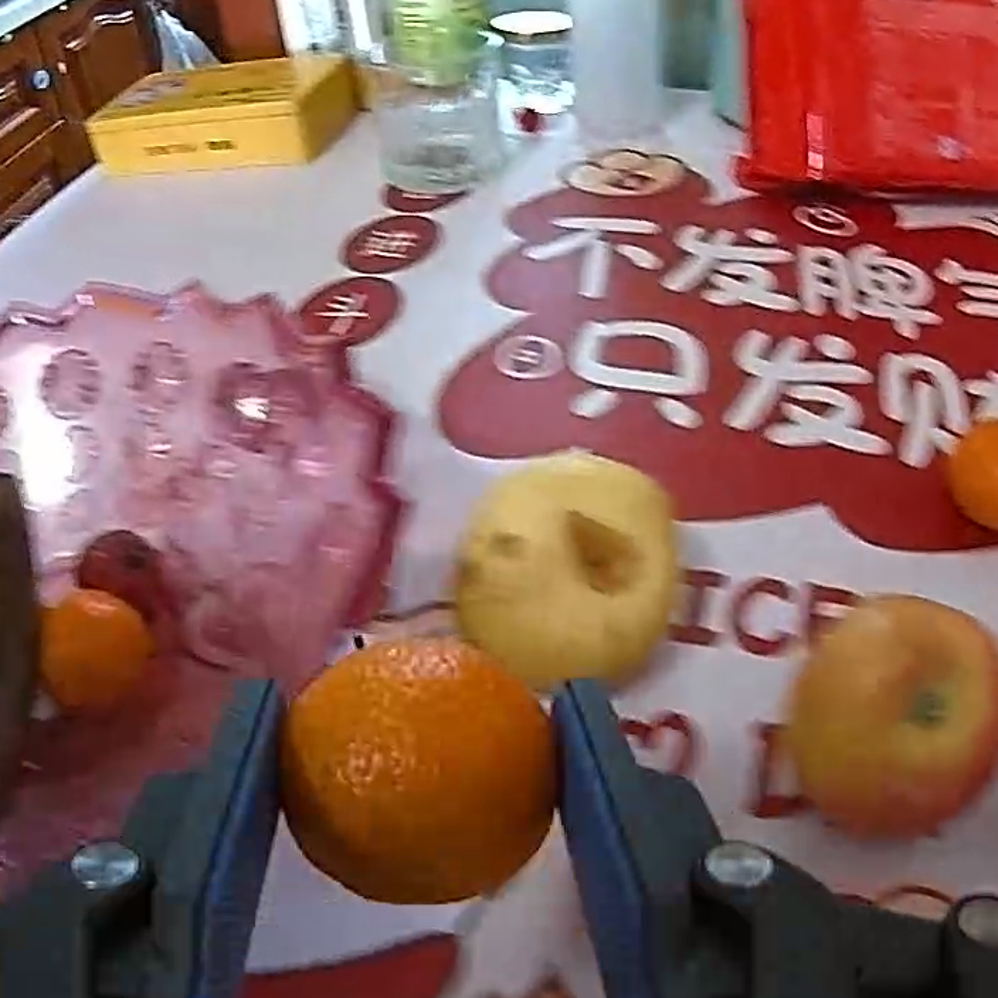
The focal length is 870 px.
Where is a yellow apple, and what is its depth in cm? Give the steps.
Location: (572, 570)
Edge pixels: (462, 532), (673, 612)
Apparent size = sqrt((673 - 462)**2 + (612 - 532)**2) = 226 px
True size ~ 6.4 cm
Distance = focal length * true size / apparent size = 870 * 6.4 / 226 = 24.6 cm
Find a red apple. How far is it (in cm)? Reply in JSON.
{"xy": [905, 719], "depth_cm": 18.5}
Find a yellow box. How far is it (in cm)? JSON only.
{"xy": [224, 111], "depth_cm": 55.0}
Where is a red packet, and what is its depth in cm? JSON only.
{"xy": [933, 64], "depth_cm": 38.7}
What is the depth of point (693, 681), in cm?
25.7
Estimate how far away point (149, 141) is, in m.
0.58
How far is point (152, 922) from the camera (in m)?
0.07
